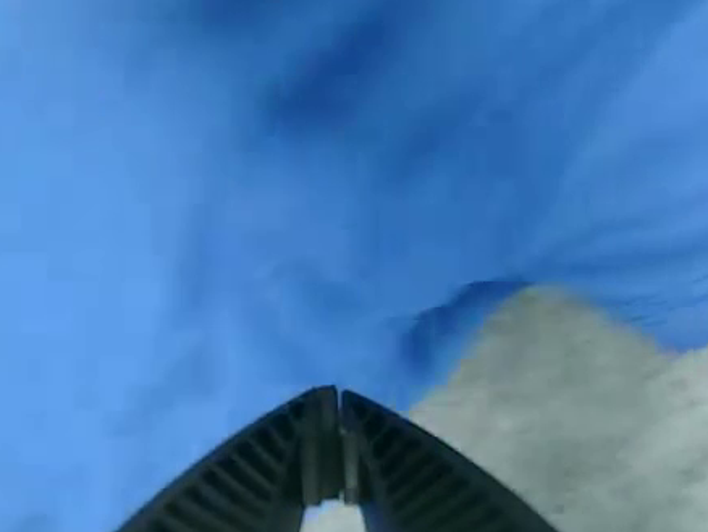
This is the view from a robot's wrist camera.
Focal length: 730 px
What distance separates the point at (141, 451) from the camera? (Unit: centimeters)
21.2 cm
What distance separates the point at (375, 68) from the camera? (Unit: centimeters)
17.9 cm
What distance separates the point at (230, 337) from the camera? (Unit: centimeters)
20.0 cm
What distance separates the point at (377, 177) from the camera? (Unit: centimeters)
18.6 cm
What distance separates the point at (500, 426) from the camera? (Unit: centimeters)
20.2 cm
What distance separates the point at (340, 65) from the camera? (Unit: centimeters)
17.9 cm
